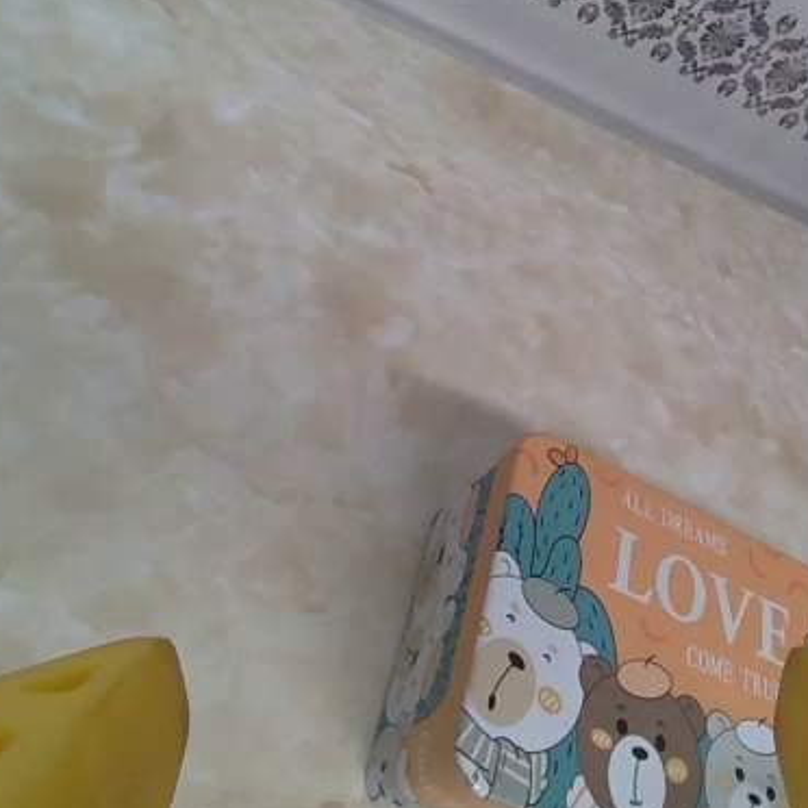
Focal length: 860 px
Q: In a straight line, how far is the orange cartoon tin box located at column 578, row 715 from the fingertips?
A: Around 19.0 centimetres.
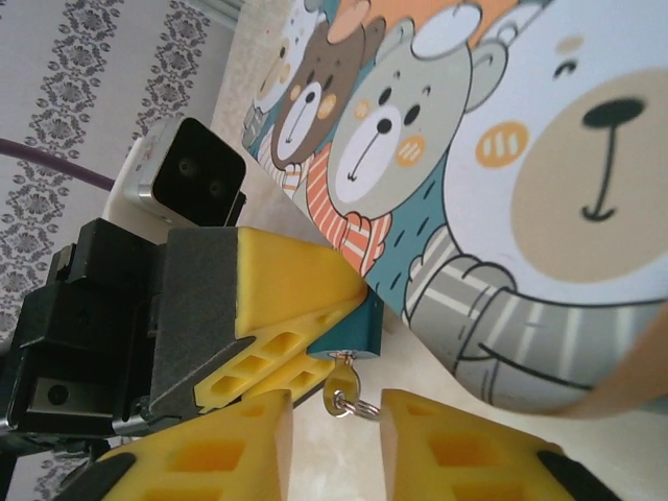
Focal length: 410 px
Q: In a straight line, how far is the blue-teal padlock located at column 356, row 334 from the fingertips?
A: Around 2.8 centimetres.
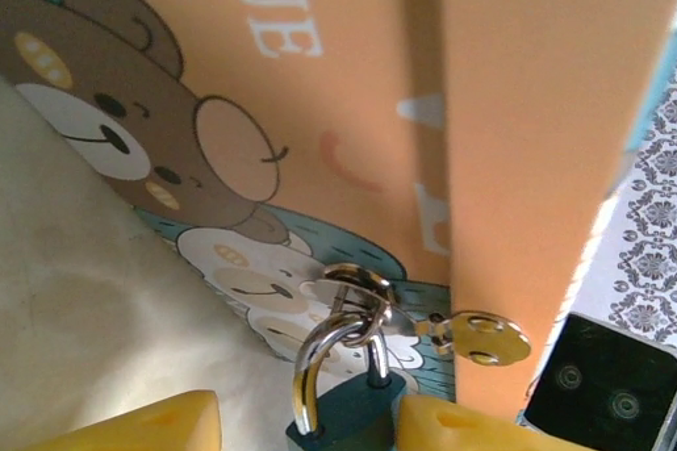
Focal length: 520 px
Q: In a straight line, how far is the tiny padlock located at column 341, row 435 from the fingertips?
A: Around 0.7 centimetres.
